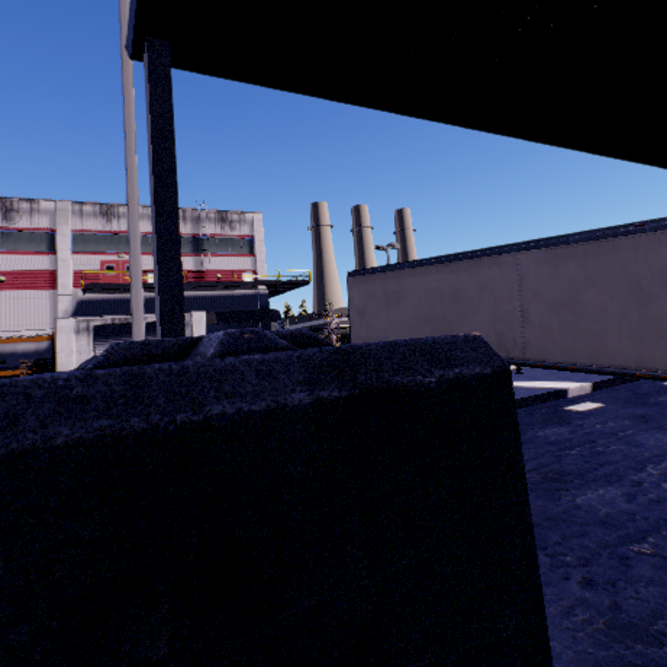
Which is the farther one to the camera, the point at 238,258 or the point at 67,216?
the point at 238,258

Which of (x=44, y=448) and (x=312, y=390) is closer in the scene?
(x=44, y=448)

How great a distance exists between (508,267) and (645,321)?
3.20 metres

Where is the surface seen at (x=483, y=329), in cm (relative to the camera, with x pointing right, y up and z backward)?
(378, 15, -1165)

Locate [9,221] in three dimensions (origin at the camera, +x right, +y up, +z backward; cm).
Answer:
(-2416, 854, -3427)

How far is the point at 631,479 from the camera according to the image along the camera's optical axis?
7316 millimetres

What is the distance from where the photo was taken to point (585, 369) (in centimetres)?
940

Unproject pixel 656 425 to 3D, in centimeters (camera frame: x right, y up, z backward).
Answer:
(691, -191, -1010)

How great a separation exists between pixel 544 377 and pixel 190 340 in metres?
15.8

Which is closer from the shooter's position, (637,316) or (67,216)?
(637,316)

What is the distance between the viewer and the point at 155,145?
16.1 ft

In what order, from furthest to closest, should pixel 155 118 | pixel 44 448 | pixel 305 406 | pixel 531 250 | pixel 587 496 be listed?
1. pixel 531 250
2. pixel 587 496
3. pixel 155 118
4. pixel 305 406
5. pixel 44 448

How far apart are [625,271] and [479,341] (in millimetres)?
9223

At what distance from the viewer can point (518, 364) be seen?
10.8m

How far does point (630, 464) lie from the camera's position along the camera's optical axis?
7926 mm

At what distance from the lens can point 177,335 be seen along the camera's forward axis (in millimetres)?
4930

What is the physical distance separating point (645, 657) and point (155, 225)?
5.73 metres

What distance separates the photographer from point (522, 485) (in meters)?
0.89

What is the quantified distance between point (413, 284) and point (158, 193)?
32.6 feet

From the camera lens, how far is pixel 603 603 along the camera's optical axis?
4.51 m

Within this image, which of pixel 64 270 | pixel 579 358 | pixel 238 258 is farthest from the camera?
pixel 238 258

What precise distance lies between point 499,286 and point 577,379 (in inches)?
195

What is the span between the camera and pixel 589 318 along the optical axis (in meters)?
9.21
